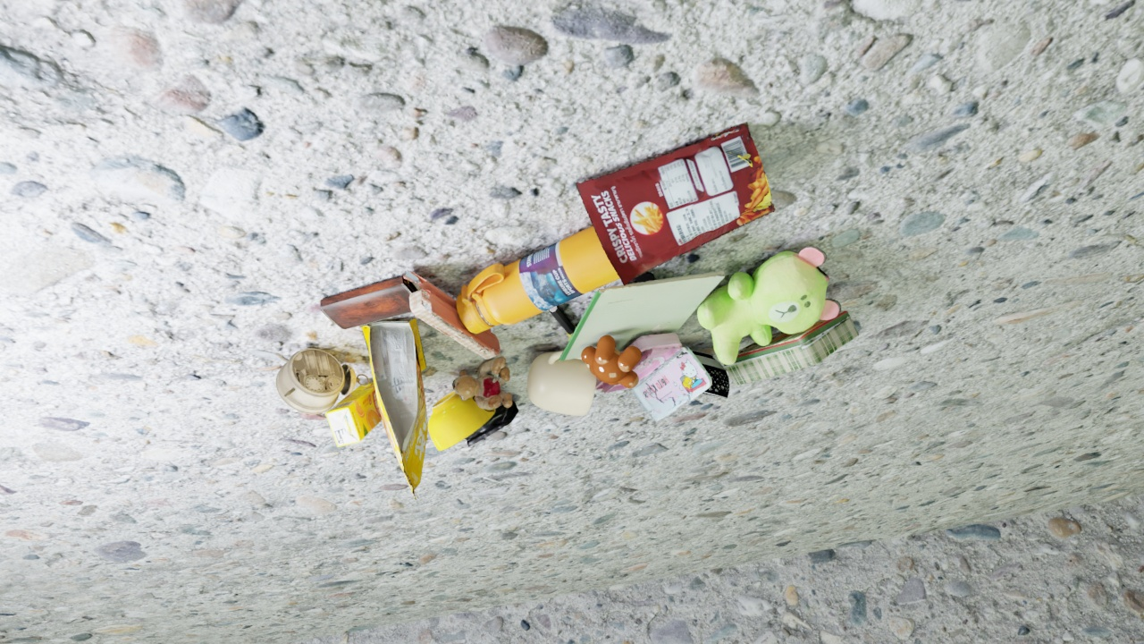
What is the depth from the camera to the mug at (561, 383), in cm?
131.0
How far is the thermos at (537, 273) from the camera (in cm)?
106.9
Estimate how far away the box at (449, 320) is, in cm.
111.3
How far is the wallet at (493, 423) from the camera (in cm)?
142.2
